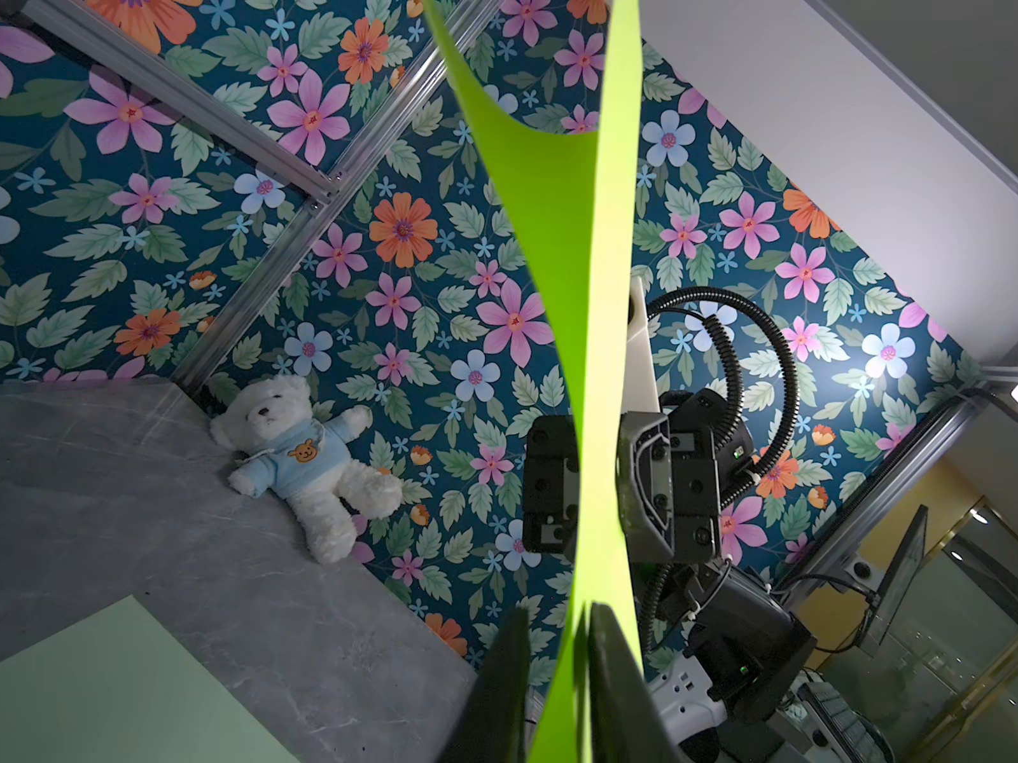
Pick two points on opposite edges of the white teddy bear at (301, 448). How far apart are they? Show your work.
Actual size ≈ 29.7 cm
Edge pixels: (239, 394), (381, 517)
Size in the image = √((381 − 239)² + (517 − 394)²) = 188 px
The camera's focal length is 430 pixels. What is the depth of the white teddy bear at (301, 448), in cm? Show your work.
Distance from the camera = focal length × actual size / size in the image = 430 × 29.7 / 188 = 67.9 cm
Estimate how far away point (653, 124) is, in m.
0.724
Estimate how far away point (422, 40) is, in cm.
67.8
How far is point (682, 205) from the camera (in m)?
0.729
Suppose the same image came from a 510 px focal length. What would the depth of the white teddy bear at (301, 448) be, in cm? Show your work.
Distance from the camera = focal length × actual size / size in the image = 510 × 29.7 / 188 = 80.6 cm
